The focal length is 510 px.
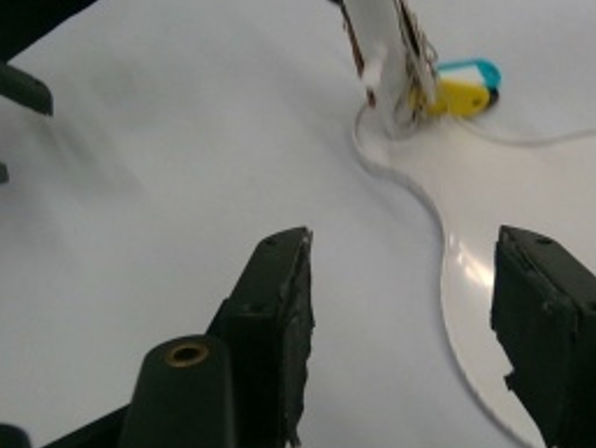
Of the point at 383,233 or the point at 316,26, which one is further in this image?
the point at 316,26

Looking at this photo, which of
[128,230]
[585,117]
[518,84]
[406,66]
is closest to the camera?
[406,66]

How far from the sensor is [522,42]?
0.296 metres

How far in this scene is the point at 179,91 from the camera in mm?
379

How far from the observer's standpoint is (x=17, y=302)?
34.9cm

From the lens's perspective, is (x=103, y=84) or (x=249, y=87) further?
(x=103, y=84)

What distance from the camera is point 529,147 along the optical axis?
26.4cm

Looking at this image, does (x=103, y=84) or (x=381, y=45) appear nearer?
(x=381, y=45)

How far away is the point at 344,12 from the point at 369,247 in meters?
0.120

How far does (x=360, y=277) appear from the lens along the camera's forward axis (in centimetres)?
27.2

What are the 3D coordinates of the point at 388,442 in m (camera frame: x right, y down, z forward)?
(0.043, 0.104, 0.233)

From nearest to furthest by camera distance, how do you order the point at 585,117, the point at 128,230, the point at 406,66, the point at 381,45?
the point at 381,45, the point at 406,66, the point at 585,117, the point at 128,230

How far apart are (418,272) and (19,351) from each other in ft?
0.823

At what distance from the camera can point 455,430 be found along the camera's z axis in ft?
0.734

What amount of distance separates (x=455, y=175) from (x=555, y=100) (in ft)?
0.252

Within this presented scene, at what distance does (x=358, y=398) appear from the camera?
246mm

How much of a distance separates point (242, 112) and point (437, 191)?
15.3cm

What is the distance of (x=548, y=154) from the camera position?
0.258 meters

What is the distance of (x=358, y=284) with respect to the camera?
0.887 ft

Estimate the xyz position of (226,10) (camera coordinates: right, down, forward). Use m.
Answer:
(-0.053, -0.163, 0.398)

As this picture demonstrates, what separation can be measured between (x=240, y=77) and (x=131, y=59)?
0.103 m

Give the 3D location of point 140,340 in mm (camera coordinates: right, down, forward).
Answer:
(-90, 68, 305)

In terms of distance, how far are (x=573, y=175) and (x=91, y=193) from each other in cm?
30.8
